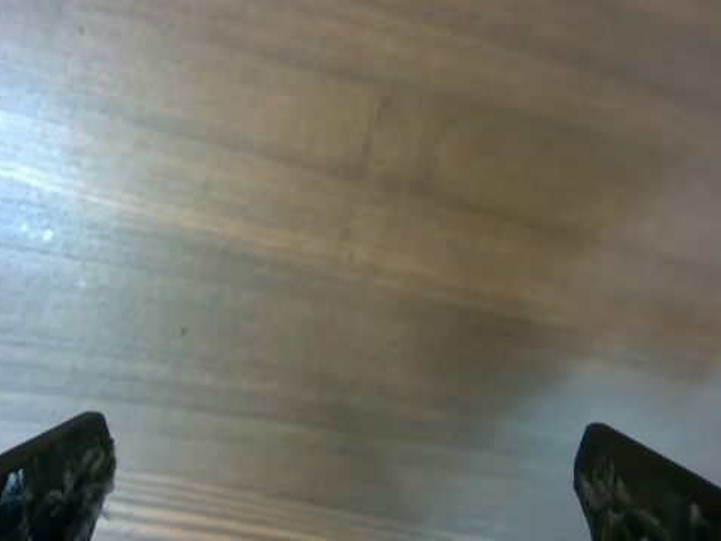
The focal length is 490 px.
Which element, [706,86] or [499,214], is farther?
[706,86]

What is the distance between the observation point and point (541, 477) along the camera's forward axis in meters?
0.28

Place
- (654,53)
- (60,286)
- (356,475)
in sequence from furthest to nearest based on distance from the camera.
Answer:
(654,53), (356,475), (60,286)

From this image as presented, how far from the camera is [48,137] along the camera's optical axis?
232mm

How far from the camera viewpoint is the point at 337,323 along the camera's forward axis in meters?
0.26

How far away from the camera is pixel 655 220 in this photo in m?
0.30

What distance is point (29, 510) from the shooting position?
0.07 m

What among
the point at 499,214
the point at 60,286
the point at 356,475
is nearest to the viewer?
the point at 60,286

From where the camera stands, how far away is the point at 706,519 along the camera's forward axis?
0.06 meters

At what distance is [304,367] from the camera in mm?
254

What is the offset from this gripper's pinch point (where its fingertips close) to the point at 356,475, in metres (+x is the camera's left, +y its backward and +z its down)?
(-0.001, -0.163, 0.075)

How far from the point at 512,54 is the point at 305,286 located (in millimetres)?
181

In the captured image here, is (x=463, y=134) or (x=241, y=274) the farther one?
(x=463, y=134)

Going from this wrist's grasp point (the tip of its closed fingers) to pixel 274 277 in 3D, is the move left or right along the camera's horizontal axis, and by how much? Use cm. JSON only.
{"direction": "left", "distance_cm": 4.2}

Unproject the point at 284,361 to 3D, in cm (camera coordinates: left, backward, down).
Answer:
(3.9, -25.2, 4.7)

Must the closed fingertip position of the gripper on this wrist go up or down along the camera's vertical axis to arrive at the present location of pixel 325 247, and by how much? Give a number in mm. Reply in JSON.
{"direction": "up", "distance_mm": 46}

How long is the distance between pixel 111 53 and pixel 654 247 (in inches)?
12.77

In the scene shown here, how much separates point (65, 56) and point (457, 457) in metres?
0.29

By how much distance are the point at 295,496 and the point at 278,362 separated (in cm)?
7.0

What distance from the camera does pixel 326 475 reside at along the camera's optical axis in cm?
25.5

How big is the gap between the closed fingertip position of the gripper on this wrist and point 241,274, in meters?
0.17

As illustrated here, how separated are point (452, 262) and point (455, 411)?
0.270ft

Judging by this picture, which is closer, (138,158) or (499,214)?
(138,158)

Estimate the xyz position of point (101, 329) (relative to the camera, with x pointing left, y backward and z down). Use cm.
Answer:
(12.7, -23.4, 2.9)

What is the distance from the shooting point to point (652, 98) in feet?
1.00

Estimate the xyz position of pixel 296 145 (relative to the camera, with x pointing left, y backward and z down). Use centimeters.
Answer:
(3.4, -25.7, -6.6)

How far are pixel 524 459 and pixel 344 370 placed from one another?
118 millimetres
